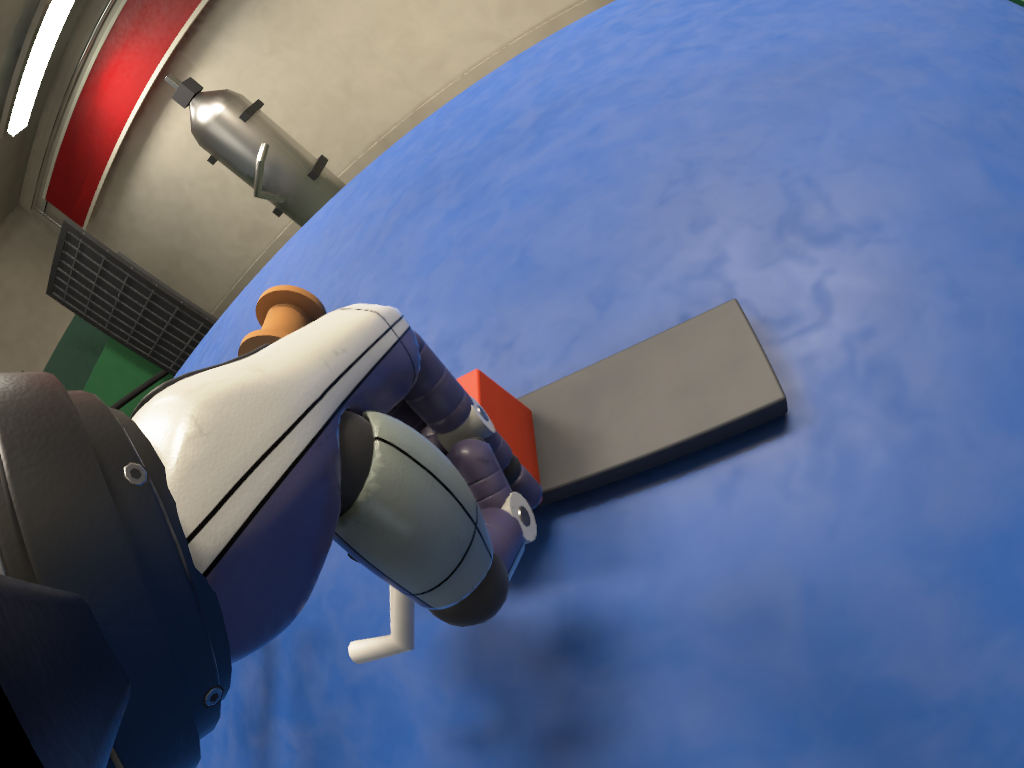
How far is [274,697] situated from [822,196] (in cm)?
61.2

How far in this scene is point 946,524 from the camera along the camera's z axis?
124 mm

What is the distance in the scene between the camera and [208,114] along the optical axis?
2.328 metres

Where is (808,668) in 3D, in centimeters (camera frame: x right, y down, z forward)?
(12.8, 12.2, 13.6)

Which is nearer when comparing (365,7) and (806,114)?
(806,114)

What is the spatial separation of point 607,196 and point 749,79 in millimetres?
210

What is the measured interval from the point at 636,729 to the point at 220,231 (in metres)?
6.599

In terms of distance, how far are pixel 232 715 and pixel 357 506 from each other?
0.515 m

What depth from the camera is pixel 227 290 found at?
5741 millimetres

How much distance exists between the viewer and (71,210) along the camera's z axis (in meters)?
3.776

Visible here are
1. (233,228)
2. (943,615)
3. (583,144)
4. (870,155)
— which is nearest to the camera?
(943,615)

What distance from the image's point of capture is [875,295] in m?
0.189

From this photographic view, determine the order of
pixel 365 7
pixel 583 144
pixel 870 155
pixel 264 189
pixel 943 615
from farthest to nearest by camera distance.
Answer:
pixel 365 7, pixel 264 189, pixel 583 144, pixel 870 155, pixel 943 615

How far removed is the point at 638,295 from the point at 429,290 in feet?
0.803

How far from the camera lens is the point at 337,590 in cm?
32.8

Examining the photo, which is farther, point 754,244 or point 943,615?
point 754,244

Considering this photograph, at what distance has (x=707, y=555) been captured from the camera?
0.191m

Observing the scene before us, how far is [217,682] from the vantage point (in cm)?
4.0

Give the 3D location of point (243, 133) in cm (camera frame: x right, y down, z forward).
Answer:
(-197.7, -184.5, 253.3)

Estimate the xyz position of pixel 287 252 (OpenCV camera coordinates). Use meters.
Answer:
(-0.586, -0.343, 1.038)

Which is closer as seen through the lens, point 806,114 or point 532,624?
point 532,624

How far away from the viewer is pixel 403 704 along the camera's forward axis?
24.0 cm

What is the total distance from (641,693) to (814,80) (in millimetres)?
493
